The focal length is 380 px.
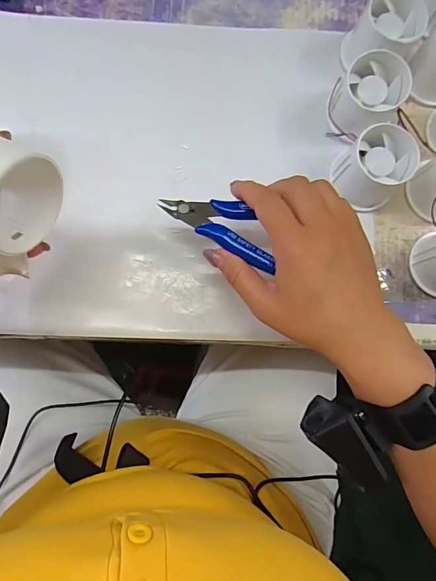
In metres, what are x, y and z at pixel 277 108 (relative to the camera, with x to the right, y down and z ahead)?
(0.056, -0.171, 0.357)

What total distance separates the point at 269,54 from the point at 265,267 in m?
0.227

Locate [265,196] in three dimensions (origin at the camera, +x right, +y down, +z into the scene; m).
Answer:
(0.033, -0.064, 0.261)

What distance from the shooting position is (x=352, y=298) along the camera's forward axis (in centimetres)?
23.2

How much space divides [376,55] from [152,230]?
23.0cm

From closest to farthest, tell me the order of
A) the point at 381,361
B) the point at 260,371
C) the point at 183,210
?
the point at 381,361
the point at 183,210
the point at 260,371

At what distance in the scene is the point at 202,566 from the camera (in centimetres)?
18.9

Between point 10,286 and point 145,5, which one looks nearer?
point 10,286

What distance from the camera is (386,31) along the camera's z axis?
32.4 centimetres

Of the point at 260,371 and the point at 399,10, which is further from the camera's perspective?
the point at 260,371

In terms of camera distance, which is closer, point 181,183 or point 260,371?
point 181,183

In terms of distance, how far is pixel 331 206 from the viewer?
25.9cm

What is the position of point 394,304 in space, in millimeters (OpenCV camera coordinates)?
(153, 12, 330)

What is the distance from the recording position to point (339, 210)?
261mm

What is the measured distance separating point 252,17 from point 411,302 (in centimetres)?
30.3

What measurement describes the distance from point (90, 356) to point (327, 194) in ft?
1.344

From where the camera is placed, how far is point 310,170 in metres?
0.342

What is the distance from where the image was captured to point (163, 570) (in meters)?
0.184

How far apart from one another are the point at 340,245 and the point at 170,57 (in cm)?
25.4

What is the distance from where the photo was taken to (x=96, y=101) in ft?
1.142

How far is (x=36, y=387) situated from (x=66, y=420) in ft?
0.201

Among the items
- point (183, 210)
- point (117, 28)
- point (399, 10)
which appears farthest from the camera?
point (117, 28)

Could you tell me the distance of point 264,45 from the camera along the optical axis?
359 mm
